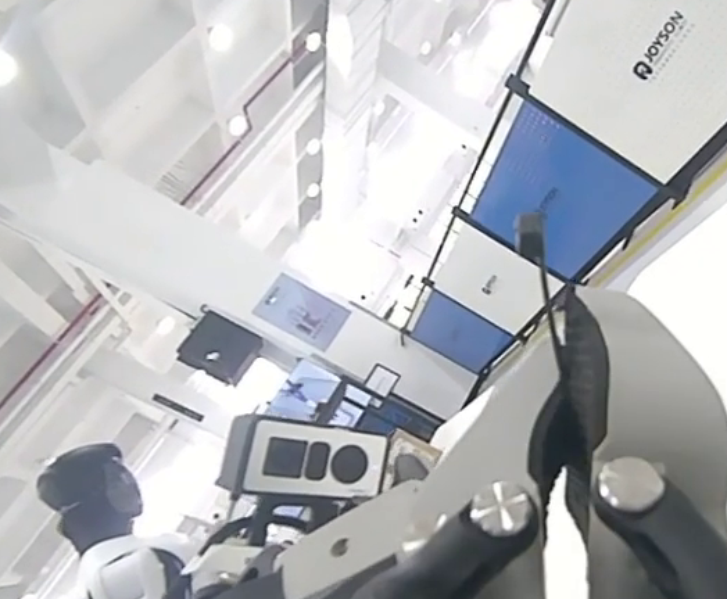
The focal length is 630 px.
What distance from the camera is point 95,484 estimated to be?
1.49 m

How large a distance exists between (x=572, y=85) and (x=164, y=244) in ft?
7.70

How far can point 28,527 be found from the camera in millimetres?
5884

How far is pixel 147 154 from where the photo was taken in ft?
16.81

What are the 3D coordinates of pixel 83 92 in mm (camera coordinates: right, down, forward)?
(-1413, -1160, 4512)

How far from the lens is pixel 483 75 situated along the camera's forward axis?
5701 mm

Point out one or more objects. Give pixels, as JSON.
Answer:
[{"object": "black zip tie", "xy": [534, 232]}]

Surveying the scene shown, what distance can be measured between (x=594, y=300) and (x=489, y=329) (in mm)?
4274

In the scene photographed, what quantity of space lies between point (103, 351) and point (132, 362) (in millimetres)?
218

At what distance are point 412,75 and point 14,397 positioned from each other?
12.062ft

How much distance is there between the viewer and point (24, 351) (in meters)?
5.23

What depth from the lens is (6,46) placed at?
12.978ft

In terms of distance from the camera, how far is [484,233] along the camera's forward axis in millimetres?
3744

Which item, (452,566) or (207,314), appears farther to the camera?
(207,314)

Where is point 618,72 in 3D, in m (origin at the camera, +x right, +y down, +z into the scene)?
(1.024, -0.955, 2.432)

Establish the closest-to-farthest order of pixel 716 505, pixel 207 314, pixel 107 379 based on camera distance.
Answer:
1. pixel 716 505
2. pixel 207 314
3. pixel 107 379

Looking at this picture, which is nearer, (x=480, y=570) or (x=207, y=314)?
(x=480, y=570)

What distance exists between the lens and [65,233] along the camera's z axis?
12.804 feet
